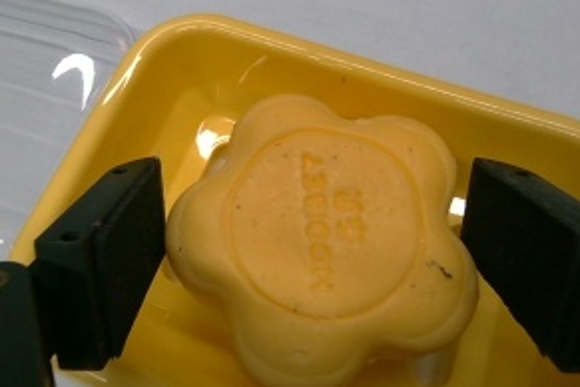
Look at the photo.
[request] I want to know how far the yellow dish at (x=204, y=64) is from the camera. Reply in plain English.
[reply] Estimated at 12.3 centimeters.
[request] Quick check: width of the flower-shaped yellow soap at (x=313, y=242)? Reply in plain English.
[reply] I'd say 5.7 centimeters.
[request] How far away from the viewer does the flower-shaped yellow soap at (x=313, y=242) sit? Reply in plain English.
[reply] Roughly 8.1 centimeters from the viewpoint.
